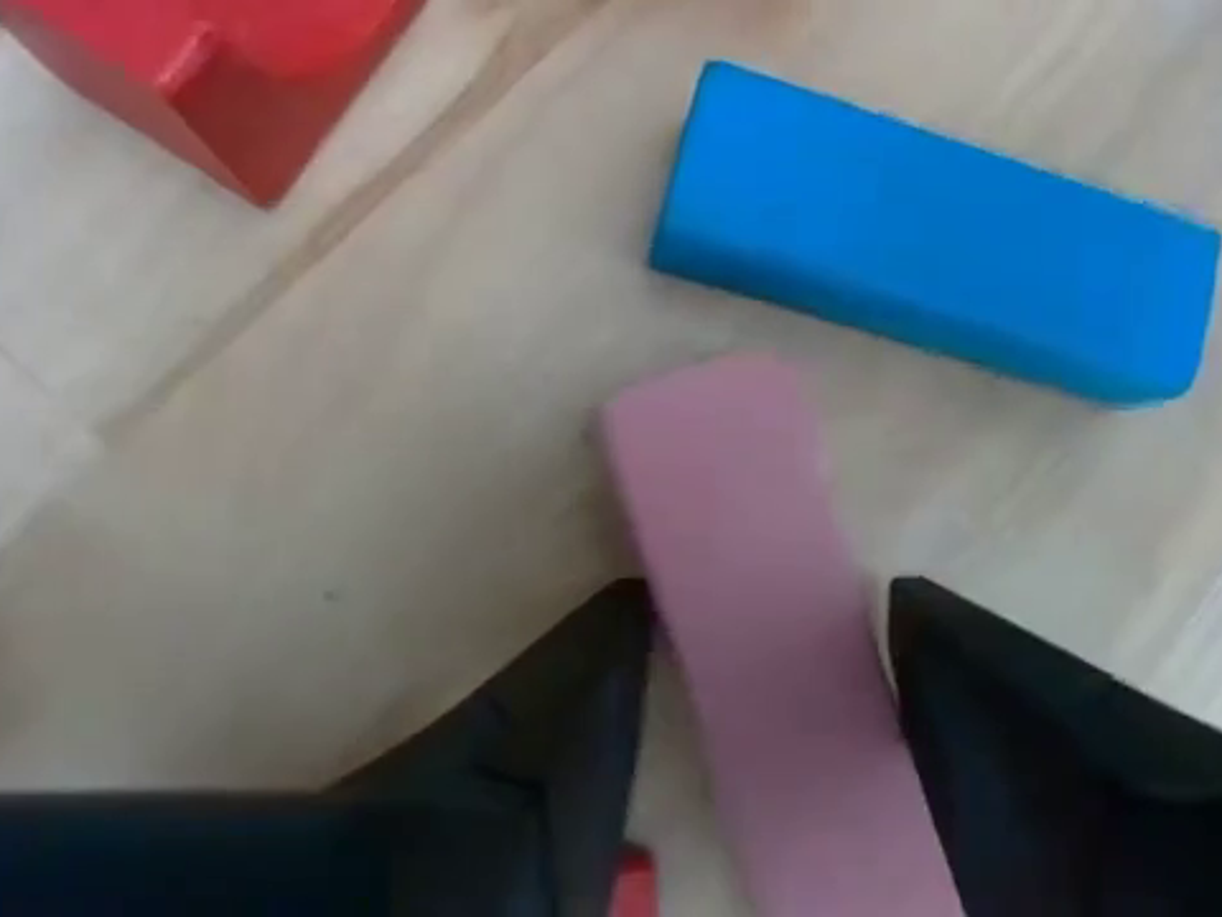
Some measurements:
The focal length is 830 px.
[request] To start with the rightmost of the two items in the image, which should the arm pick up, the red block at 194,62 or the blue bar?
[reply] the blue bar
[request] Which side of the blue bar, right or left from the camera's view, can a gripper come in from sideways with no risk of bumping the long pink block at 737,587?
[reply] right
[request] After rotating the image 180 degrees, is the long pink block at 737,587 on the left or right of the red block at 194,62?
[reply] left
